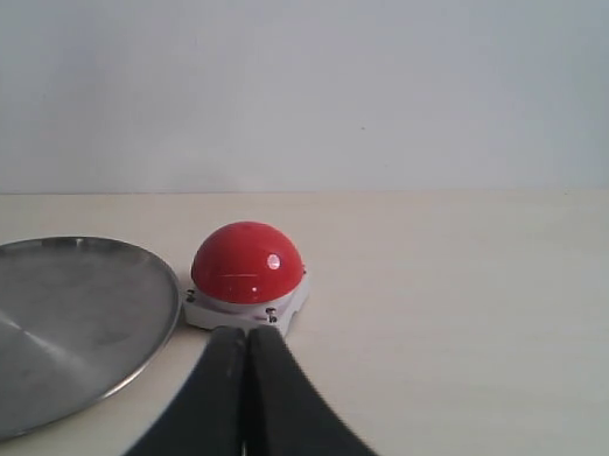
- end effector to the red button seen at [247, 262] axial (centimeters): 31
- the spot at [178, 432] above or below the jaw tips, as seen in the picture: below
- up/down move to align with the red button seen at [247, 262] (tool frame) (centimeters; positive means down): 12
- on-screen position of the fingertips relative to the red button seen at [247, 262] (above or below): below
